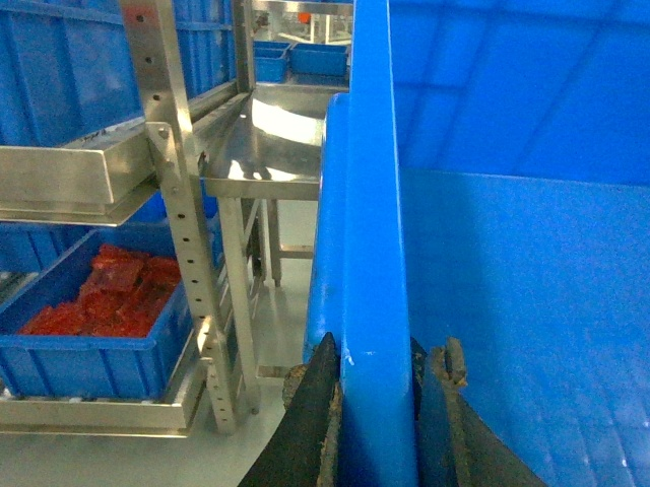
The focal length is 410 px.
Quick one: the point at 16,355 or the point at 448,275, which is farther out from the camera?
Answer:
The point at 16,355, it's more distant.
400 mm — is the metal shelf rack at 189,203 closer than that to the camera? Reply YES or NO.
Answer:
NO.
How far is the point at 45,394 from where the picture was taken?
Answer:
I'd estimate 826 mm.
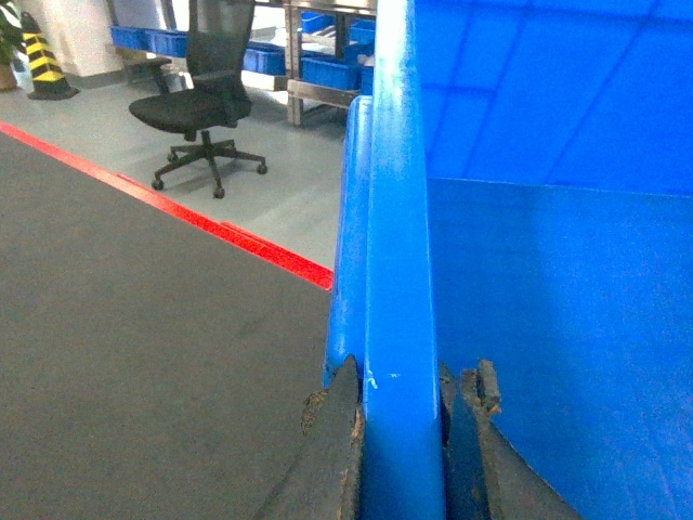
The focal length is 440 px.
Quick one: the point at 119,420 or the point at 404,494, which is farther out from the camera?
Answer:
The point at 119,420, it's more distant.
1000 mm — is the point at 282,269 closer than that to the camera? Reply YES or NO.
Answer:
YES.
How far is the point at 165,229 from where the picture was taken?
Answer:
I'd estimate 642 mm.
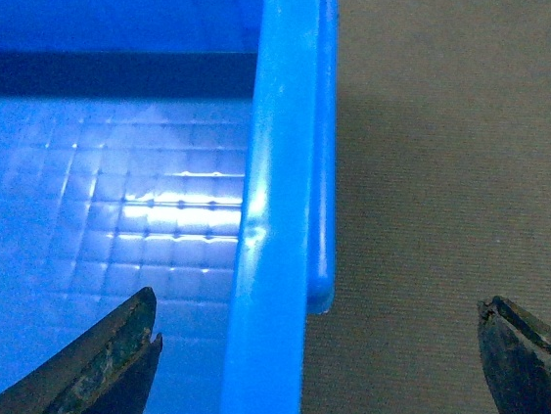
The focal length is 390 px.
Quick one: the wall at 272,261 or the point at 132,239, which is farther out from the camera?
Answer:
The point at 132,239, it's more distant.
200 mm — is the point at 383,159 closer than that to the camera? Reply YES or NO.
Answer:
NO.
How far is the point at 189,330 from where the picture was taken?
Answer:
I'd estimate 234 mm.
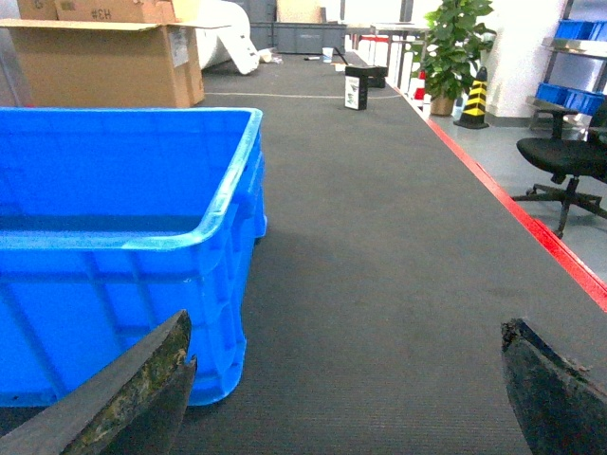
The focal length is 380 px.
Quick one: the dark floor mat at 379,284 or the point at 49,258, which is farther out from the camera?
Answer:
The dark floor mat at 379,284, it's more distant.
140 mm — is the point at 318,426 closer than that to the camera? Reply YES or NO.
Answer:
NO.
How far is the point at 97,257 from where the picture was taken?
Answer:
I'd estimate 237 mm.
